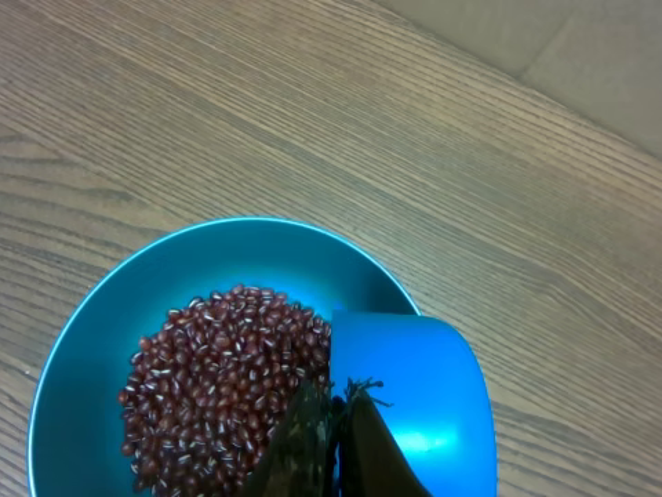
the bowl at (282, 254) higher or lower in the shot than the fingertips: Higher.
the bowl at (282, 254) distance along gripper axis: 0.14 m.
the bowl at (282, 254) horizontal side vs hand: Left.
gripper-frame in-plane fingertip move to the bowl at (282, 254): Left by 0.03 m, down by 0.03 m.
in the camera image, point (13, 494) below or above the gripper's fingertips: Below.
